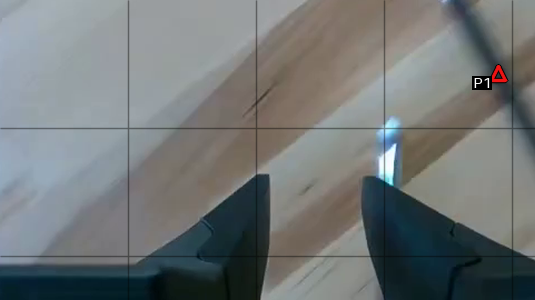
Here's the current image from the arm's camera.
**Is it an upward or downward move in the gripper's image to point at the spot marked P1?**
up

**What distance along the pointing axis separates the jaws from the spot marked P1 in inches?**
roughly 2.1 inches

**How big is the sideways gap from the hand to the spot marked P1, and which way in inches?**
right: 3.1 inches

